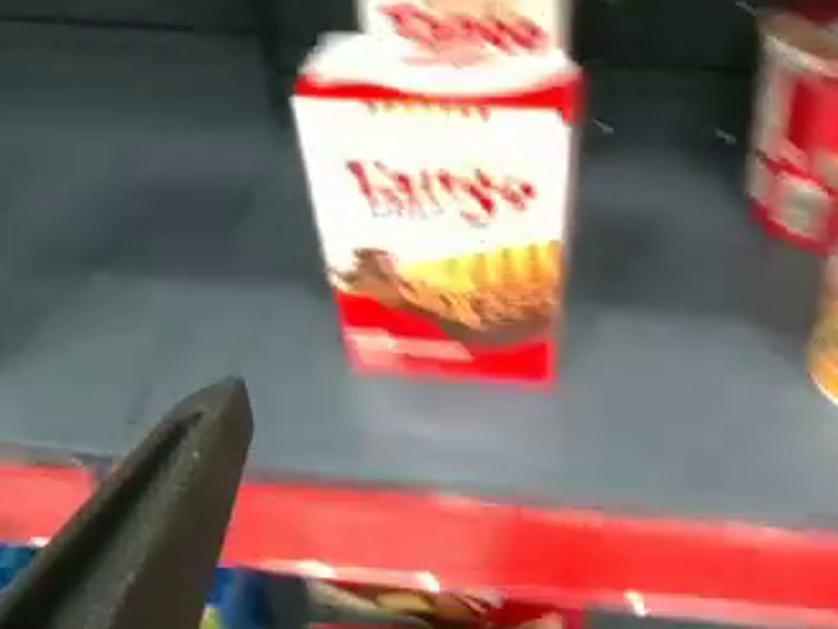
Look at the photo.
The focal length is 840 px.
Q: 200 millimeters wide hole, the wafer box at x=440, y=193 pass or not
Return a boolean.
A: true
